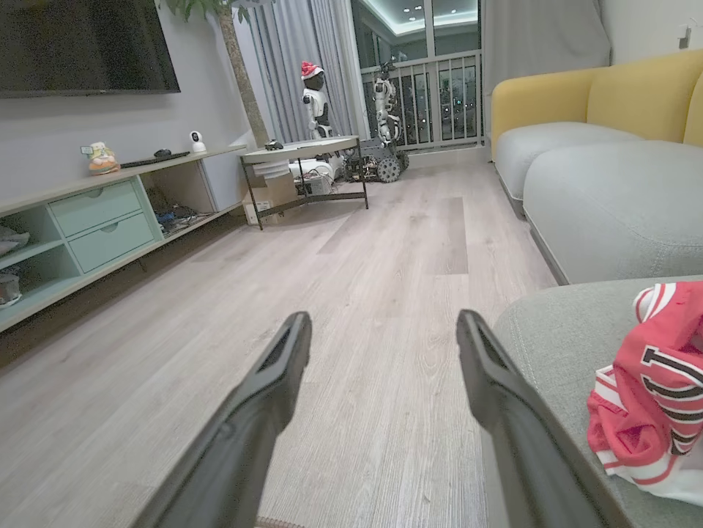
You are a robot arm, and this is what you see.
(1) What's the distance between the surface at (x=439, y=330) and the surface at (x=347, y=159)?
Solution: About 2.73m.
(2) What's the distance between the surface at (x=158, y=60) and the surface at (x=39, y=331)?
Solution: About 1.63m.
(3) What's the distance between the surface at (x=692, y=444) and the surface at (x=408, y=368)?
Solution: About 0.73m.
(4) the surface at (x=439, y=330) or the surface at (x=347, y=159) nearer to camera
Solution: The surface at (x=439, y=330).
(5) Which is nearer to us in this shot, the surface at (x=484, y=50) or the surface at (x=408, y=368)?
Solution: The surface at (x=408, y=368).
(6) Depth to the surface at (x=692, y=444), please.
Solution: About 0.21m.
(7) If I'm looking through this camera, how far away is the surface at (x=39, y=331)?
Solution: About 1.58m.
